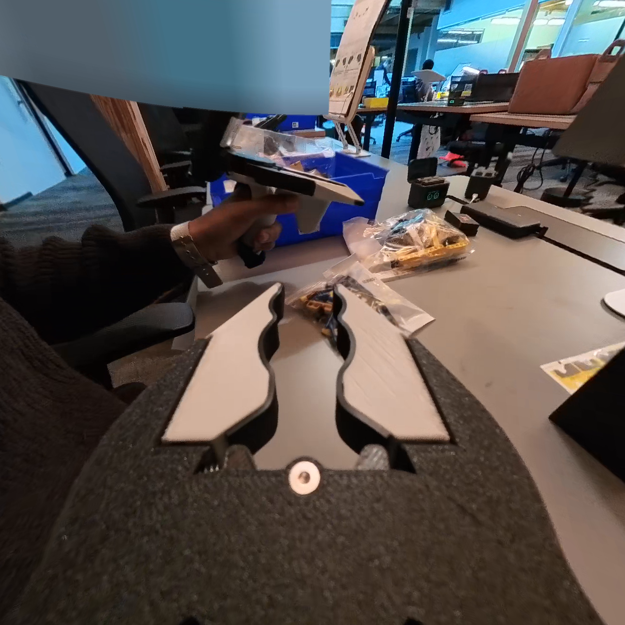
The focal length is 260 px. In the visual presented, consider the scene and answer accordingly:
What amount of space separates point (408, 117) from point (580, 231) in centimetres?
273.4

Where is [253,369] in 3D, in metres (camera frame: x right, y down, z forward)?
(-0.018, 0.018, 0.082)

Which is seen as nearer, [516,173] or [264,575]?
[264,575]

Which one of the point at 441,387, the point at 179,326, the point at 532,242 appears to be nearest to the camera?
the point at 441,387

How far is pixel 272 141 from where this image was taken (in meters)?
0.54

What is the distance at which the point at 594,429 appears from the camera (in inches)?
7.43

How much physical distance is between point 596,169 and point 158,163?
2.81 m

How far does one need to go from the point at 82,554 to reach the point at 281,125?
2076 mm

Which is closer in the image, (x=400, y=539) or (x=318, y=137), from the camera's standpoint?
(x=400, y=539)

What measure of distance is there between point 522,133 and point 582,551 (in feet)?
7.64

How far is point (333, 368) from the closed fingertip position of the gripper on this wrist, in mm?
132

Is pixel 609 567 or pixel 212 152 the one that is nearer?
pixel 609 567

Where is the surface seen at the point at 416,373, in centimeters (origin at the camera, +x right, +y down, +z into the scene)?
(3.2, 1.9, 8.1)

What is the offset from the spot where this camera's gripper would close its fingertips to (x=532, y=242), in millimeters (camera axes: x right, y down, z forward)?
(379, -106, 300)

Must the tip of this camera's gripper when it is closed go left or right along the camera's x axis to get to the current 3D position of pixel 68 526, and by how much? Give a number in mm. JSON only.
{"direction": "left", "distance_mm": 45}

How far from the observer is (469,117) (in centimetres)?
185.2

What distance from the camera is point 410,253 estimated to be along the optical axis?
0.39 metres

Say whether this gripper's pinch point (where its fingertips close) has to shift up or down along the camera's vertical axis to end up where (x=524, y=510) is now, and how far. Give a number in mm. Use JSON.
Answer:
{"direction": "down", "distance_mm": 53}

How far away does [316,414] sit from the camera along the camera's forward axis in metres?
0.23

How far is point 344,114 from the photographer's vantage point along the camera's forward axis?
1065 mm

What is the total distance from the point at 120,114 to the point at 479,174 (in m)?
1.72

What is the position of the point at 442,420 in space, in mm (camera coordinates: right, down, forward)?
(34, 28, 68)

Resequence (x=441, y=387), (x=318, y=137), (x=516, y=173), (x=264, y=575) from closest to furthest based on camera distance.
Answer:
(x=264, y=575) → (x=441, y=387) → (x=318, y=137) → (x=516, y=173)

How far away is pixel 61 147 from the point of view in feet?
13.01

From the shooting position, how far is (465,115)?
201.6 cm

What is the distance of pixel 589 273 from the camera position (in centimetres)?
37.5

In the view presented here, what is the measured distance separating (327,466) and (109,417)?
21.2cm
